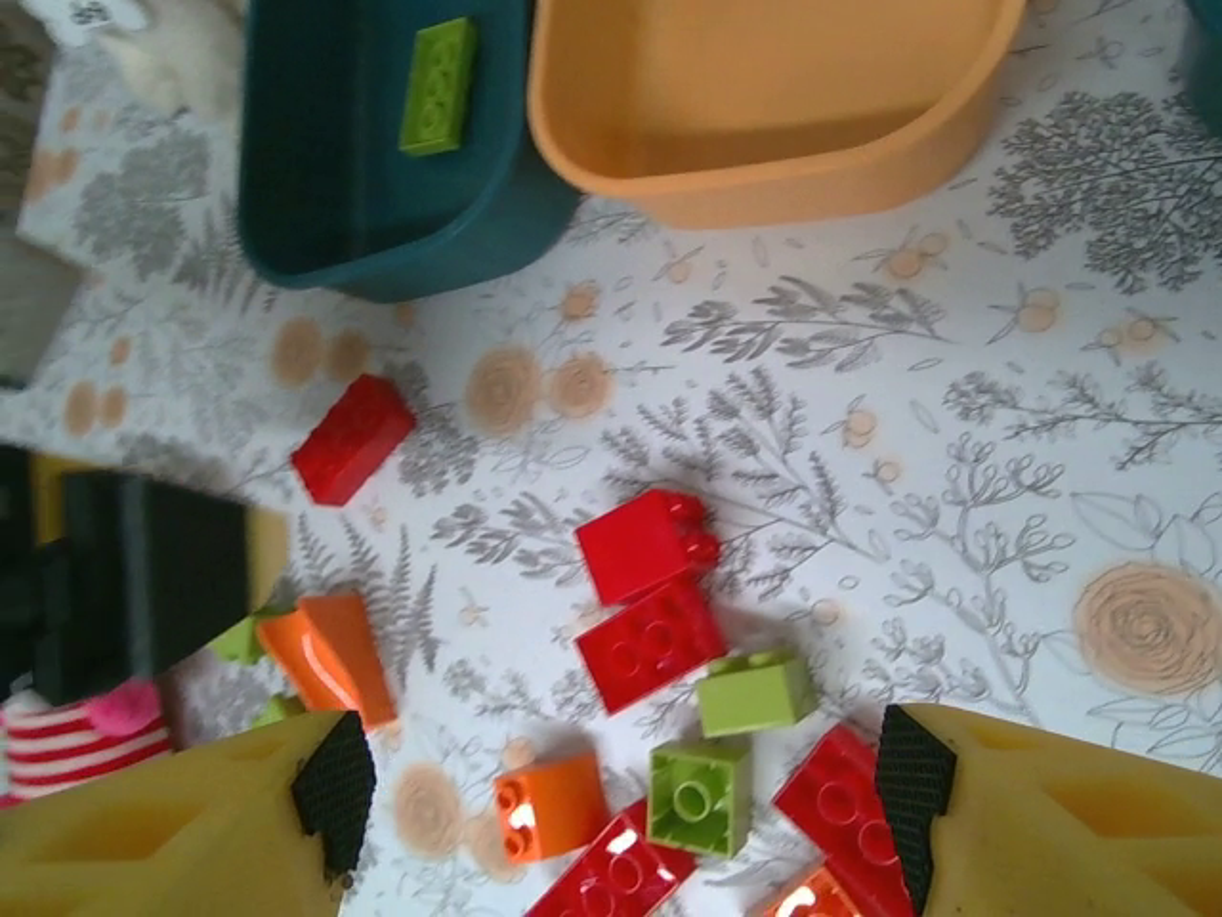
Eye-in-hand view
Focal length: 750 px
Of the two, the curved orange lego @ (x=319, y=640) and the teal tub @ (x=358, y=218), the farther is the teal tub.
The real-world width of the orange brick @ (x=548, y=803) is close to forty-one millimetres.
